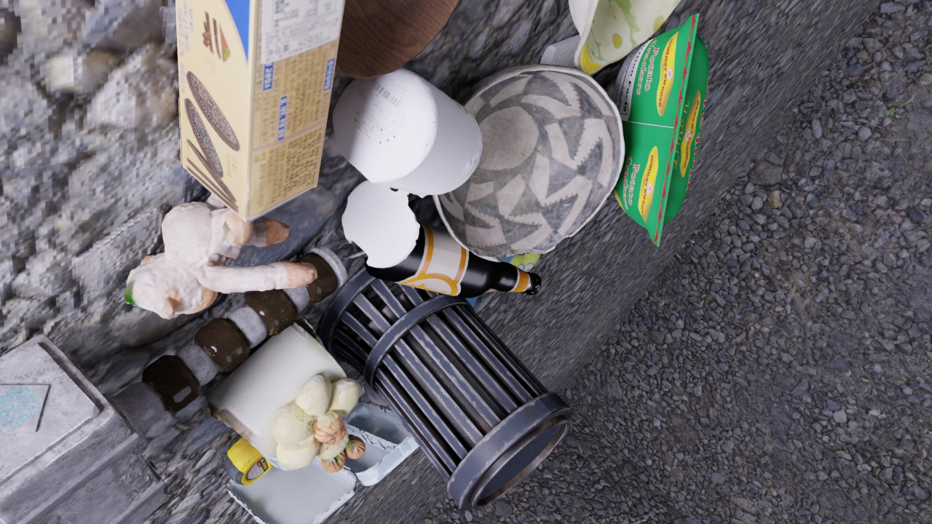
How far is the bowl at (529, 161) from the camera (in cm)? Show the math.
Edges: (529, 65), (529, 253)
Physical size ≈ 16.7 cm
Size in pixels = 253 - 65 = 188 px
Focal length ≈ 670 px
Distance = focal length · physical size / size in pixels = 670 · 16.7 / 188 = 59.5 cm
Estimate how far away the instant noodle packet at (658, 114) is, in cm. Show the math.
Edges: (692, 14), (655, 246)
Physical size ≈ 24.1 cm
Size in pixels = √((692 - 655)² + (246 - 14)²) = 235 px
Distance = focal length · physical size / size in pixels = 670 · 24.1 / 235 = 68.7 cm
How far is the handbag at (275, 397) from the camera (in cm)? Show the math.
Edges: (322, 344), (241, 436)
Physical size ≈ 11.7 cm
Size in pixels = √((322 - 241)² + (436 - 344)²) = 123 px
Distance = focal length · physical size / size in pixels = 670 · 11.7 / 123 = 63.7 cm
